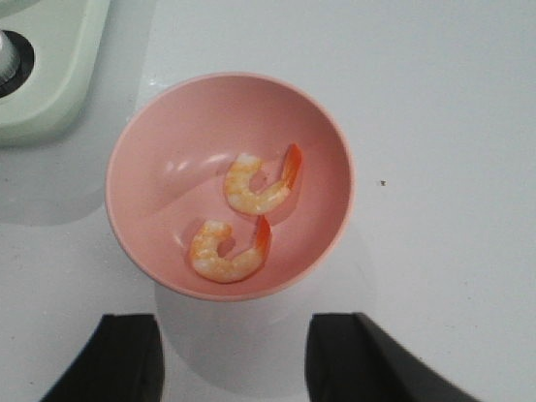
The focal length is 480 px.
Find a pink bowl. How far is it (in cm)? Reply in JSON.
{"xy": [174, 152], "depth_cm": 30.0}
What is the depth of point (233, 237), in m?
0.297
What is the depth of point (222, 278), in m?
0.280
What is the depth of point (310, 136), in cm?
28.4
